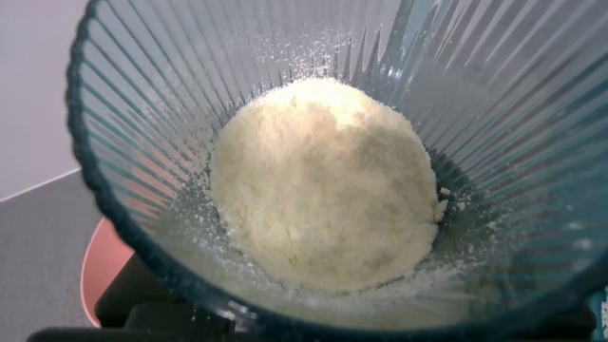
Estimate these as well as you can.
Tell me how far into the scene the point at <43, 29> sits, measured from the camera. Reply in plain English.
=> It's roughly 31.8cm from the lens.
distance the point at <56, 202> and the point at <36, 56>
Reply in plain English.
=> Around 27.9cm, point to point.
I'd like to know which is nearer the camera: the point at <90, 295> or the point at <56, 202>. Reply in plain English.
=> The point at <90, 295> is in front.
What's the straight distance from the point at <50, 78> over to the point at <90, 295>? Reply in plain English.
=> Approximately 26.2cm.
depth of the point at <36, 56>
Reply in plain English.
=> Approximately 34.2cm.
